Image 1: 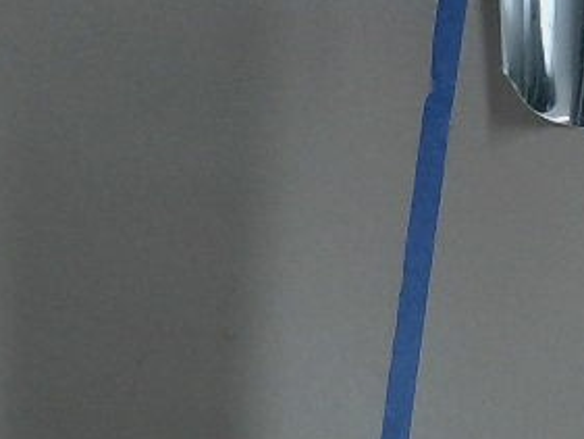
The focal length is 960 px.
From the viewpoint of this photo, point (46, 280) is 34.6 centimeters away.
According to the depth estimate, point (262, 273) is 33.9 centimeters from the camera.
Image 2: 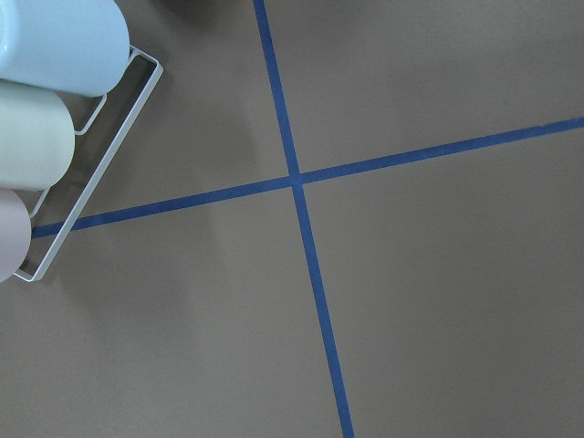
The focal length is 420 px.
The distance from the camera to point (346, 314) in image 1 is 33.7 centimeters.
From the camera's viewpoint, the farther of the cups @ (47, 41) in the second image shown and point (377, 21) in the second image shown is point (377, 21) in the second image shown.
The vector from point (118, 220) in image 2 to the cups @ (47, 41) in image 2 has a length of 17.2 centimeters.
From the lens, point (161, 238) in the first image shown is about 34.1 centimeters away.
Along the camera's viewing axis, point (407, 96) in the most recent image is 39.3 centimeters out.
